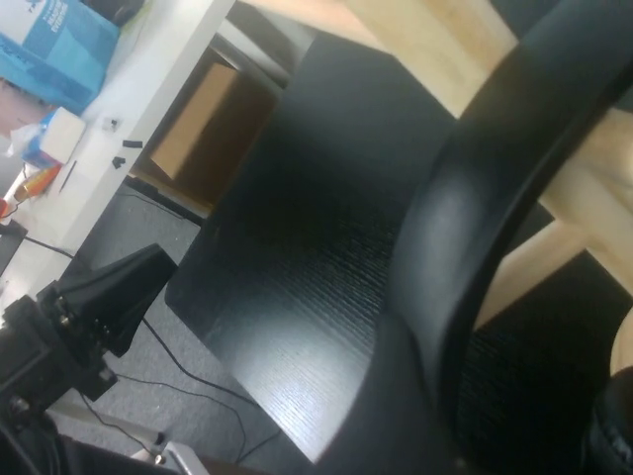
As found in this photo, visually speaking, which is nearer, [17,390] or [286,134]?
[17,390]

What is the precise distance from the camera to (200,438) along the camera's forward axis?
1.69m

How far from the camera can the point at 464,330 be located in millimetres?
114

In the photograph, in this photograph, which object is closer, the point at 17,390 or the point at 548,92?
the point at 548,92

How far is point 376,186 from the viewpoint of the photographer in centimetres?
61.0

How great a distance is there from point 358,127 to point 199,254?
11.10 inches

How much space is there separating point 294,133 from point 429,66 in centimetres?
66.8

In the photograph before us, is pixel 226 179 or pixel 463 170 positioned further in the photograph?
pixel 226 179

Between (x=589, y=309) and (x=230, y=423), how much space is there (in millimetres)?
1364

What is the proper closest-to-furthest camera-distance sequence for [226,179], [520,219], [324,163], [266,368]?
[520,219]
[266,368]
[324,163]
[226,179]

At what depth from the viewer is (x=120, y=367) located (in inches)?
88.19

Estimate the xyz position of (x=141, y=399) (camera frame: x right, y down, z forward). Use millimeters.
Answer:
(-560, 523, 2024)

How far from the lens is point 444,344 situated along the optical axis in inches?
4.50

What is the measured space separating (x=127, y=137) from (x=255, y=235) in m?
0.52

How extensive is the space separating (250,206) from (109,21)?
1.23m

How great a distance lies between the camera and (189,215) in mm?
2270

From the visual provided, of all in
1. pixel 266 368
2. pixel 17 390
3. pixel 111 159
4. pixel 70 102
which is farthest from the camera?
pixel 70 102

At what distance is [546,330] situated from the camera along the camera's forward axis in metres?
0.41

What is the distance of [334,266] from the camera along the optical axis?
595 mm

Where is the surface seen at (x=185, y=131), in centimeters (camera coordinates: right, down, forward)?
(-38.2, -35.2, 185.9)

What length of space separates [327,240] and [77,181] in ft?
2.49

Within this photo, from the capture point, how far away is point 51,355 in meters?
0.39

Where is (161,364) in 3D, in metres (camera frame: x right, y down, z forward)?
(-0.499, 0.410, 2.040)
